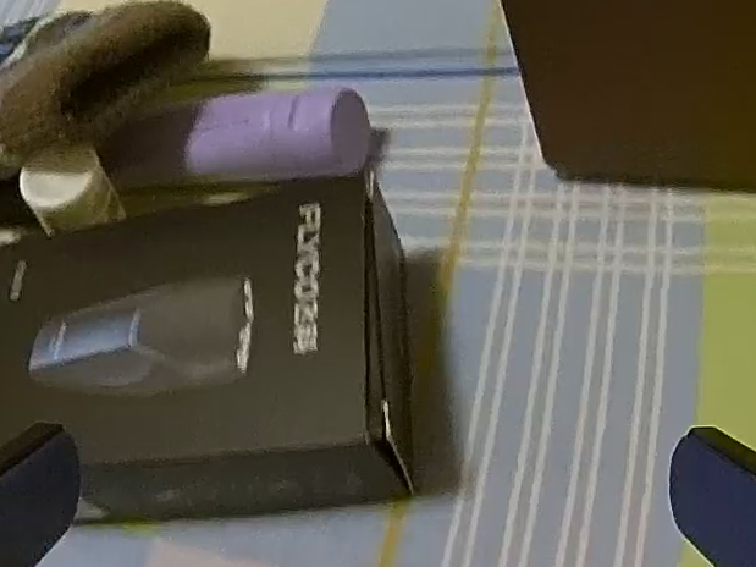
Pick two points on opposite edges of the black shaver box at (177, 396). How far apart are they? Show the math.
True span ≈ 8.6 cm
Edges: (161, 212), (189, 516)
Span in the image = √((189 - 161)² + (516 - 212)²) = 305 px
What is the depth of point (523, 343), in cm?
25.2
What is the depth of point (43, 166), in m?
0.28
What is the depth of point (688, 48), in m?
0.21
